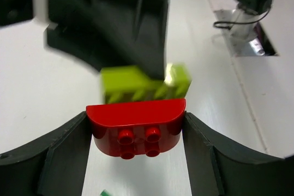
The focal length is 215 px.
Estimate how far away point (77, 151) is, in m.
0.116
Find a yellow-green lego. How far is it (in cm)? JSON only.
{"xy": [146, 85], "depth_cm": 14.8}
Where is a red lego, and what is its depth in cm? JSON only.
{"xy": [136, 125], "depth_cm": 12.3}
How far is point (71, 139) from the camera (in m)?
0.107
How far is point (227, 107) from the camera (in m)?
0.475
